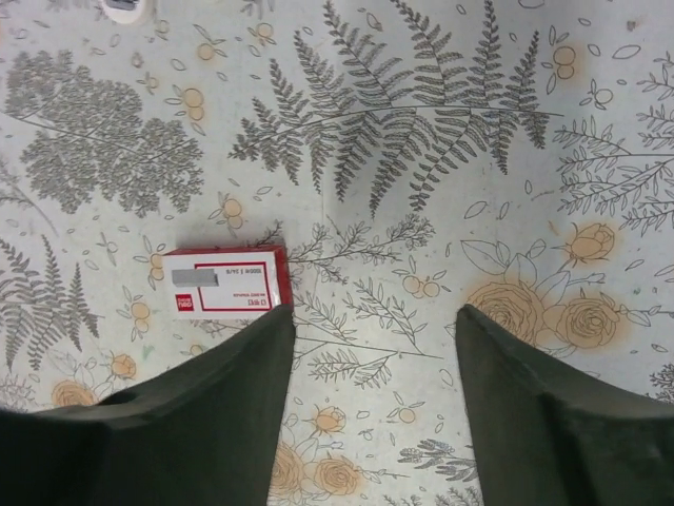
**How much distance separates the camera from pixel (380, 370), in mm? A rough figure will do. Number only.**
250

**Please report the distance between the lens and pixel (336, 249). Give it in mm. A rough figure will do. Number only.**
241

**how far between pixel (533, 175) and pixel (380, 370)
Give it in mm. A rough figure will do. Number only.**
129

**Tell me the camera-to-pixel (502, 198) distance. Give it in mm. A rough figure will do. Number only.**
210

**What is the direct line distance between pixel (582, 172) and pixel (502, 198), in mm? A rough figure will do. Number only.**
37

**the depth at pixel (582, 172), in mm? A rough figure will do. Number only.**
196

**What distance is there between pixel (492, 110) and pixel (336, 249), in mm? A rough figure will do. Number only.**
102

